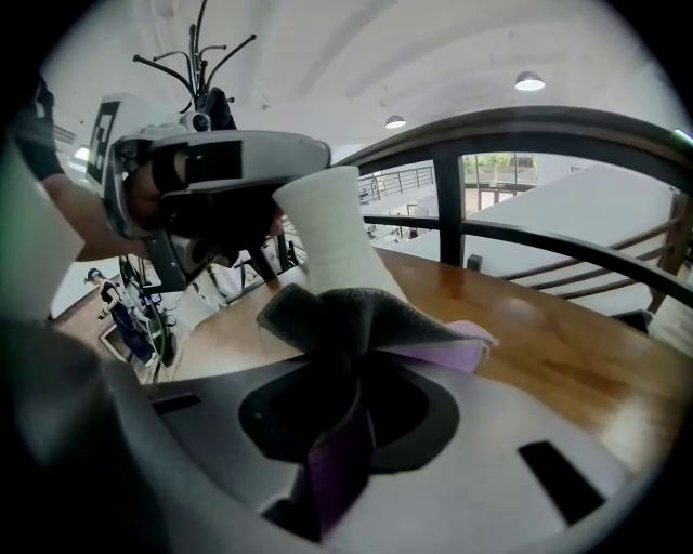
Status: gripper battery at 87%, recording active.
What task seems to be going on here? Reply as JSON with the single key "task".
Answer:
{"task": "handling cloth beside a white vase-like object using hand-held grippers"}
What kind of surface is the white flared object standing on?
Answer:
A brown wooden tabletop
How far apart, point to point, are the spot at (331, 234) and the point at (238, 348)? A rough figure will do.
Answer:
Around 310 mm.
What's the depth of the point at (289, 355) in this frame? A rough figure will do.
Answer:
The depth is 232 mm.
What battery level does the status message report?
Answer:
87%
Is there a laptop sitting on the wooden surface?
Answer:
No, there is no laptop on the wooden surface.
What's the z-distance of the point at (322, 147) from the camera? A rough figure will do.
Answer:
70 mm from the camera.
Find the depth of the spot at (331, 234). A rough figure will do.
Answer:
It's 100 mm away.
